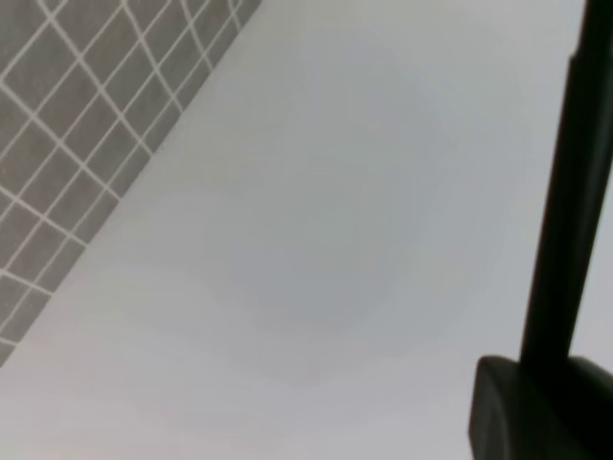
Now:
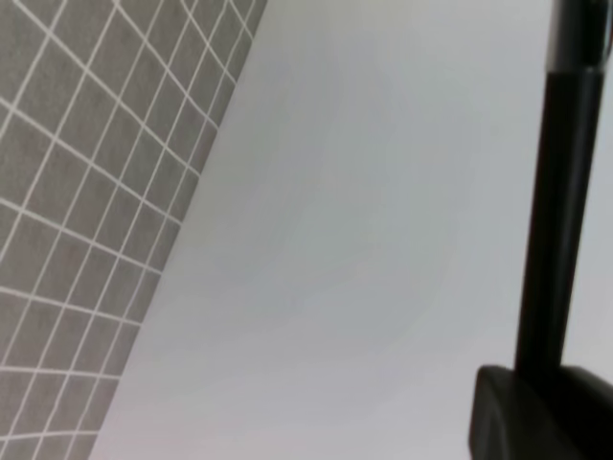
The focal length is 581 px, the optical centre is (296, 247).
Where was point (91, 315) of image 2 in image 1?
[39, 219]
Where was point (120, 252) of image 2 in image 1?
[84, 163]
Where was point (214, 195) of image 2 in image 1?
[193, 134]
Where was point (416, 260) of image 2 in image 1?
[380, 245]
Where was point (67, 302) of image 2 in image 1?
[19, 196]
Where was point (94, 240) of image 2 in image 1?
[62, 140]
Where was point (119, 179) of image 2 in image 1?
[103, 85]
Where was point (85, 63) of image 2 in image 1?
out of view
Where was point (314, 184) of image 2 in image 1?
[298, 148]
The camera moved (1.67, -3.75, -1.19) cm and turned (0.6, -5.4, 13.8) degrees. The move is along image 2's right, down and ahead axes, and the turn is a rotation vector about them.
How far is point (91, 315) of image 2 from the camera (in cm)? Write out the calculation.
Same point in image 1: (39, 219)
Lens distortion: small
With the camera's turn undone = (39, 219) rotated by (-0.6, 5.4, -13.8) degrees = (103, 279)
Disparity in y = 279 − 315 = -36 px
Pixels from centre = 279 − 247 = 32 px
Depth = (focal length × move down − pixels from centre × move ahead) ÷ disparity = (581 × (-3.75) − 32 × (-1.19)) ÷ (-36) = (-2178.75 − (-38.08)) ÷ (-36) = -2140.67 ÷ (-36) = 59.5 cm
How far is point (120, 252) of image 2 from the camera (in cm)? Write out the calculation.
Same point in image 1: (84, 163)
Lens distortion: small
With the camera's turn undone = (84, 163) rotated by (-0.6, 5.4, -13.8) degrees = (131, 216)
Disparity in y = 216 − 252 = -36 px
Pixels from centre = 216 − 247 = -31 px
Depth = (focal length × move down − pixels from centre × move ahead) ÷ disparity = (581 × (-3.75) − (-31) × (-1.19)) ÷ (-36) = (-2178.75 − 36.89) ÷ (-36) = -2215.64 ÷ (-36) = 61.5 cm
